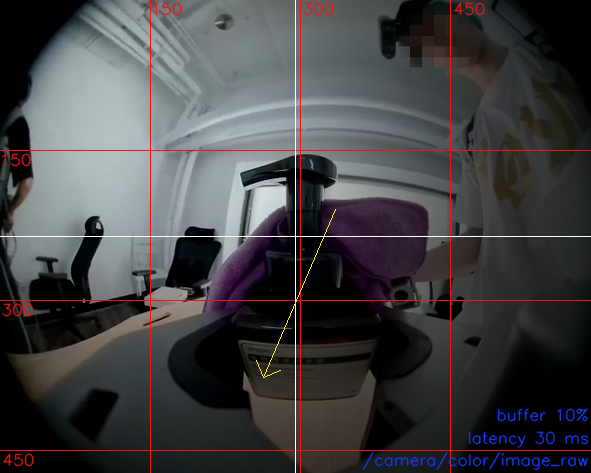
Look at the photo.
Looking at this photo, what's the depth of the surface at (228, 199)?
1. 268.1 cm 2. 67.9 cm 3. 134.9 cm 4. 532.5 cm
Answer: 3
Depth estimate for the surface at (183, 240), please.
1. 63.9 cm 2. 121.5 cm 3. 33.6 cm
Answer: 2
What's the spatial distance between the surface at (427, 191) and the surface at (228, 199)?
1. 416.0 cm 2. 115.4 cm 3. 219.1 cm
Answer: 3
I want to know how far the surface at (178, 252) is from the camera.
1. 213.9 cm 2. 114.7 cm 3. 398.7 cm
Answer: 2
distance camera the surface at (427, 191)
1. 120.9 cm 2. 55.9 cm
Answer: 1
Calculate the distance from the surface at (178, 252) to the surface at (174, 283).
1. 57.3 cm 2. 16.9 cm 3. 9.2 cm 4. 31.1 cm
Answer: 4
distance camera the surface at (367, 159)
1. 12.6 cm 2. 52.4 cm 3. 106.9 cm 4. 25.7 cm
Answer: 3
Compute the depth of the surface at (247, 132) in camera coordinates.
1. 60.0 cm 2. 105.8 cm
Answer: 2
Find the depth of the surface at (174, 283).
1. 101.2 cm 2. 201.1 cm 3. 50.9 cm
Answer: 1
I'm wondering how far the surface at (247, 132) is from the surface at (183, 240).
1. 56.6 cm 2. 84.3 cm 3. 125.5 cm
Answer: 3
